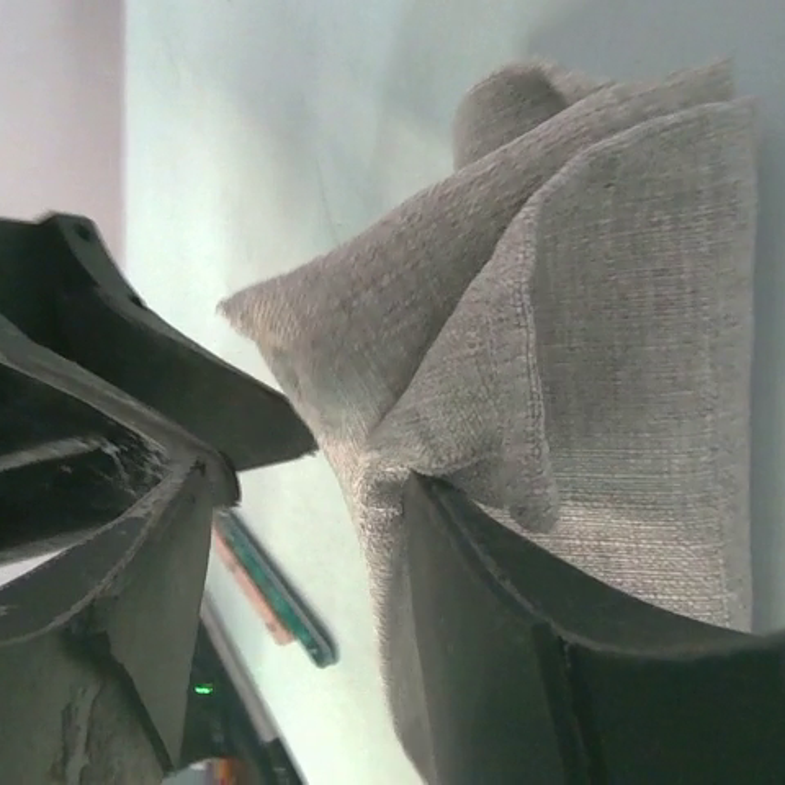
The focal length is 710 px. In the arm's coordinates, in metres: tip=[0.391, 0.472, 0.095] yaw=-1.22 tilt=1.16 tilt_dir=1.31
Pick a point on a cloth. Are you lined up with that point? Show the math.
Cloth: at (507, 344)
Spot straight below the gripper: (336, 465)
Error right in the image ≈ 0.032 m
Error up in the image ≈ 0.033 m
Image right, in the arm's axes = (cos(yaw), sin(yaw)) = (cos(-1.22), sin(-1.22)) = (0.344, -0.939)
Image up, in the arm's axes = (-sin(yaw), cos(yaw)) = (0.939, 0.344)
Move = error right × image right + error up × image up = 0.032 × (0.344, -0.939) + 0.033 × (0.939, 0.344) = (0.042, -0.019) m
New position = tip + move = (0.391, 0.472) + (0.042, -0.019) = (0.433, 0.453) m
Distance to move = √(0.042² + (-0.019)²) = 0.046 m
Lined up (within 0.02 m)? 0.046 ≥ 0.02, so no
